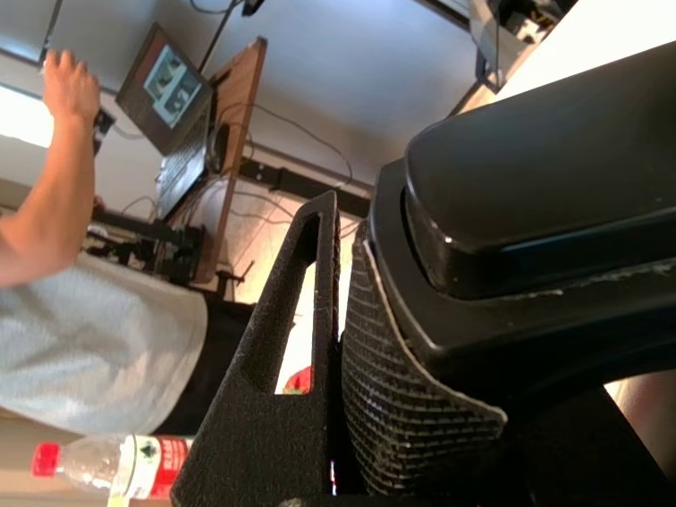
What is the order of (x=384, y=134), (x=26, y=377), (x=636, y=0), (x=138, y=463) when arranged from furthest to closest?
(x=384, y=134) → (x=26, y=377) → (x=138, y=463) → (x=636, y=0)

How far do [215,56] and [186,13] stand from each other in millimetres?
152

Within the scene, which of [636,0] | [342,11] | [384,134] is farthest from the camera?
[384,134]

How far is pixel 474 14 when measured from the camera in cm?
153.0

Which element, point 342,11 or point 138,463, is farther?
point 342,11

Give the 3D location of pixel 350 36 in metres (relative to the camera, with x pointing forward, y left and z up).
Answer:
(1.653, -0.039, 0.624)

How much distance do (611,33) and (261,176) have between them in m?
1.179

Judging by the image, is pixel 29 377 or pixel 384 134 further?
pixel 384 134

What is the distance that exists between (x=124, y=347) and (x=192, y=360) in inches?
4.87

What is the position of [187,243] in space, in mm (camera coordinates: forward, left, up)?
(1177, 305, 19)

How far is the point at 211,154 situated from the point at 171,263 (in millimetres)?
240

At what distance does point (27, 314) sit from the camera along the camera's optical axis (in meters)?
0.870

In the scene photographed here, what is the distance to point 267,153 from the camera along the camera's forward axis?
1.943m

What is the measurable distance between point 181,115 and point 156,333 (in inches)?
25.60

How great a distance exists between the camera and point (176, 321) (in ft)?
3.395

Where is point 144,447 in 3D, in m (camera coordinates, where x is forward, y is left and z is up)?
(0.622, 0.207, -0.209)

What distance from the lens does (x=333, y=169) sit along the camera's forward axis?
6.645ft

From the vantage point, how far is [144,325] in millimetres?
992

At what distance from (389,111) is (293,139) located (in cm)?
32.6

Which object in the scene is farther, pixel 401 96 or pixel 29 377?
pixel 401 96

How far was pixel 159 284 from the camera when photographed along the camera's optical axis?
1048 mm

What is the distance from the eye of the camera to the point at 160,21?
4.781 feet

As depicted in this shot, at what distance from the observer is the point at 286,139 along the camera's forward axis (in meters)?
1.907
